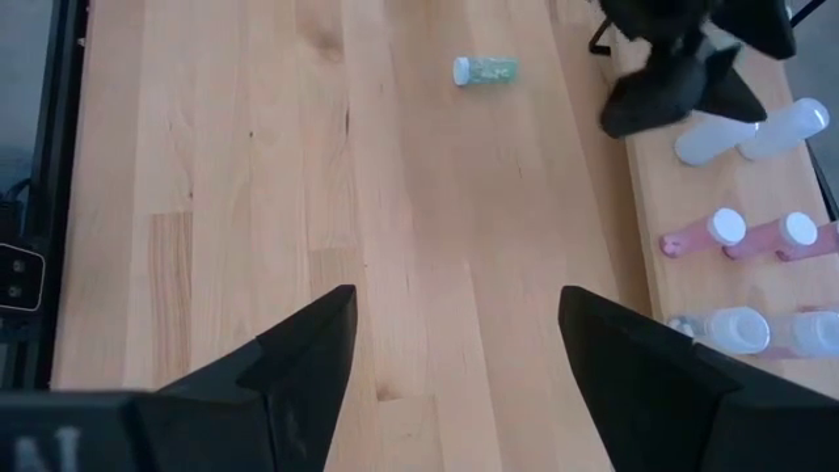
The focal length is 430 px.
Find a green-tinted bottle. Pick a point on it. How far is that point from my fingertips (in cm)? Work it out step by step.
Where the fingertips would meet: at (462, 306), depth ≈ 10.9 cm
Green-tinted bottle: at (485, 70), depth ≈ 43.8 cm
Ahead = object depth - fingertip depth = 43.8 - 10.9 = 32.9 cm
Right of the fingertips ≈ 5.6 cm
Down from the fingertips ≈ -18.7 cm
Distance = sqrt(ahead^2 + right^2 + down^2) = sqrt(32.9^2 + 5.6^2 + (-18.7)^2) = 38.3 cm
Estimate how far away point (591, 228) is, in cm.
41.9
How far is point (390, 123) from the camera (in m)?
0.42
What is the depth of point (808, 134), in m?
0.37
